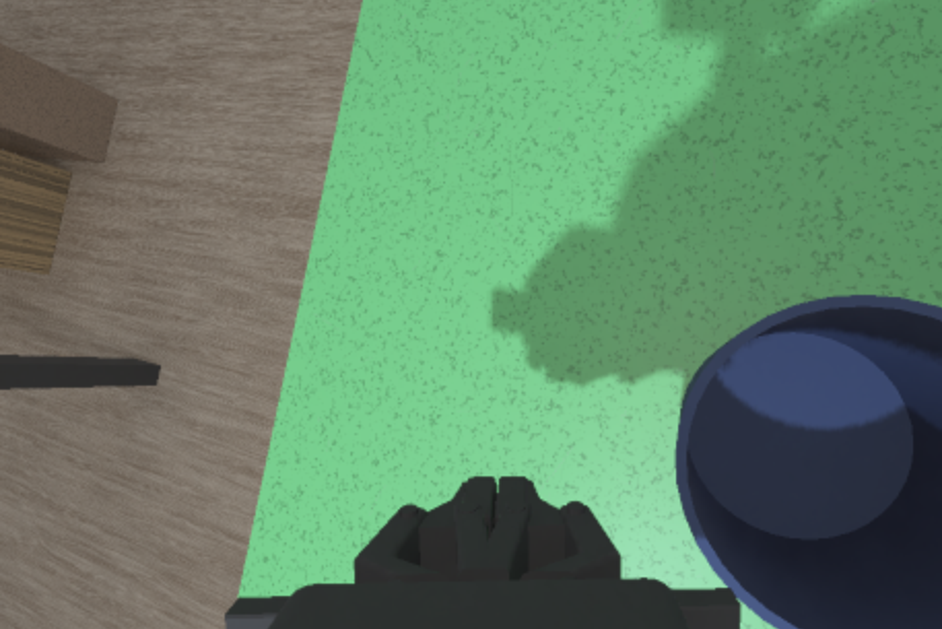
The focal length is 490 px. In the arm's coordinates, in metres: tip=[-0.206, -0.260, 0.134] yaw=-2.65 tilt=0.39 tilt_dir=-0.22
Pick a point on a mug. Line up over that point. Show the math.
Mug: at (881, 485)
Where the gripper would land: (567, 460)
Offset right in the image ≈ 0.126 m
Offset up in the image ≈ -0.005 m
Image right, in the arm's axes = (cos(yaw), sin(yaw)) = (cos(-2.65), sin(-2.65)) = (-0.882, -0.472)
Image up, in the arm's axes = (-sin(yaw), cos(yaw)) = (0.472, -0.882)
Move = offset right × image right + offset up × image up = 0.126 × (-0.882, -0.472) + (-0.005) × (0.472, -0.882) = (-0.113, -0.055) m
Goal = tip + move = (-0.206, -0.260) + (-0.113, -0.055) = (-0.319, -0.315) m
Length of the move = √((-0.113)² + (-0.055)²) = 0.126 m
Lined up before moving (within 0.02 m)? 0.126 ≥ 0.02, so no
